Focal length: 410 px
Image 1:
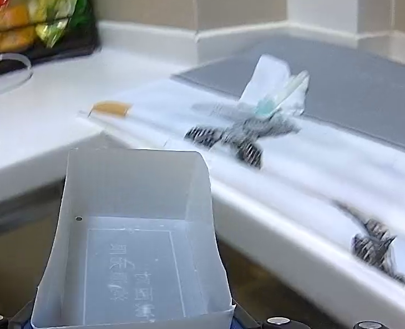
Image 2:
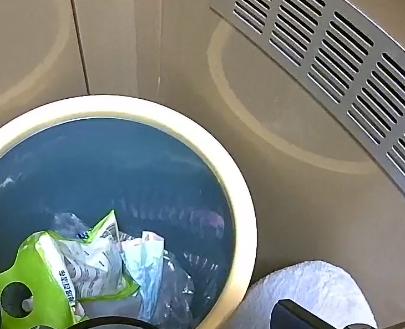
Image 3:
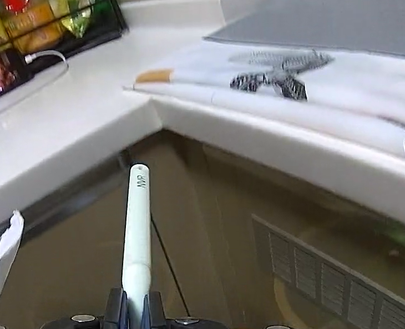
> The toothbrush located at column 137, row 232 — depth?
Looks like 16.3 centimeters.
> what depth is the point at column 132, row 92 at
The point at column 132, row 92 sits about 48.9 centimeters away.
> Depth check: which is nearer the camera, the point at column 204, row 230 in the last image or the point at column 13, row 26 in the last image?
The point at column 204, row 230 in the last image sits closer.
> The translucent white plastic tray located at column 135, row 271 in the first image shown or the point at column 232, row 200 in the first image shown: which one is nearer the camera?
Going with the translucent white plastic tray located at column 135, row 271 in the first image shown.
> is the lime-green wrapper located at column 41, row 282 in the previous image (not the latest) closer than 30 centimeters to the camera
no
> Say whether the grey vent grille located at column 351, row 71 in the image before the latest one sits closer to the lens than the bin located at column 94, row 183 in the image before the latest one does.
yes
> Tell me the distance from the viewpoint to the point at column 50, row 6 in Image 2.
33.8 centimeters from the camera.
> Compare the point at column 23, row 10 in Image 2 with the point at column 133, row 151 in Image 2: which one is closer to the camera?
The point at column 23, row 10 in Image 2 is the nearer one.
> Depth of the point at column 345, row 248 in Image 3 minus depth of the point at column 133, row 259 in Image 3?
The point at column 345, row 248 in Image 3 is farther by 20.0 centimeters.
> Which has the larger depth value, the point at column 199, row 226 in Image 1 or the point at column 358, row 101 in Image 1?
The point at column 358, row 101 in Image 1 is more distant.
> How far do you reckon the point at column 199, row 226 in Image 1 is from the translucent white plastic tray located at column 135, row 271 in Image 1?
Close to 3.2 centimeters.
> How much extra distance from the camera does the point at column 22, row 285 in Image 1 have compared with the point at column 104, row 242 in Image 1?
I'd say 25.9 centimeters.
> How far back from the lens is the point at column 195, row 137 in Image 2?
The point at column 195, row 137 in Image 2 sits about 40.4 centimeters away.
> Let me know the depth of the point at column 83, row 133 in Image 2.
42.4 centimeters or so.
